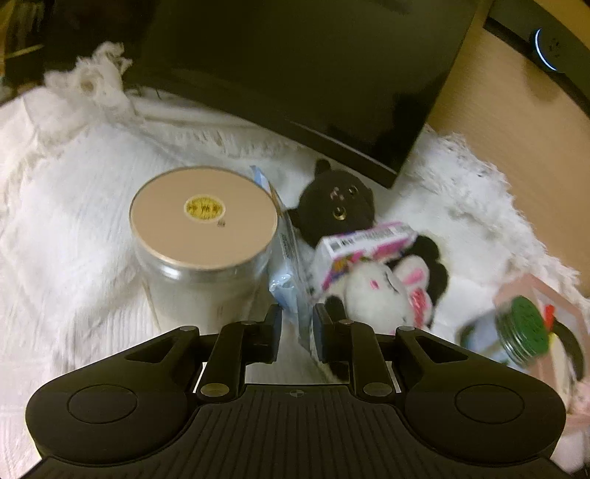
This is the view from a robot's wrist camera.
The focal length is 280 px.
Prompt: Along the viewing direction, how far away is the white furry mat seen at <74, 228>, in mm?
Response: 168 mm.

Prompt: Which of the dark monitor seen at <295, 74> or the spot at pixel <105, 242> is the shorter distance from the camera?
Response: The spot at pixel <105, 242>.

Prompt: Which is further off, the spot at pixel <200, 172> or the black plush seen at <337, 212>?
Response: The black plush seen at <337, 212>.

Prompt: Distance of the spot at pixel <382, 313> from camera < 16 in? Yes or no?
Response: Yes.

